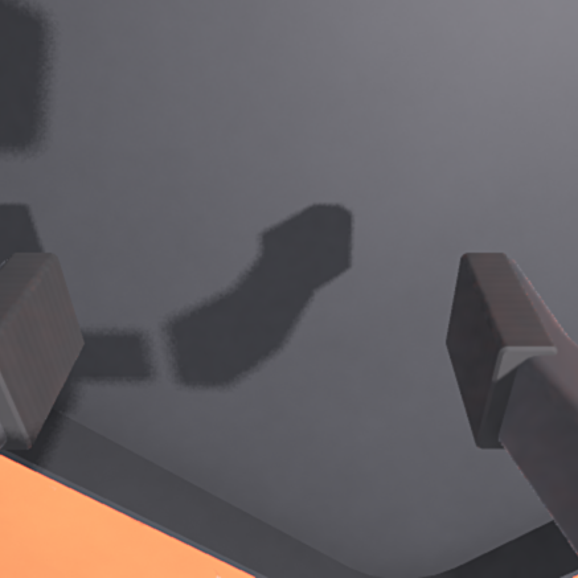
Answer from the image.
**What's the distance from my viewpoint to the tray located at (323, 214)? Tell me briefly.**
About 6.2in from the camera.

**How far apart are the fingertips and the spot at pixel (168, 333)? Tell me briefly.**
Close to 3.3in.

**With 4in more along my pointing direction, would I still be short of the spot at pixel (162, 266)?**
no

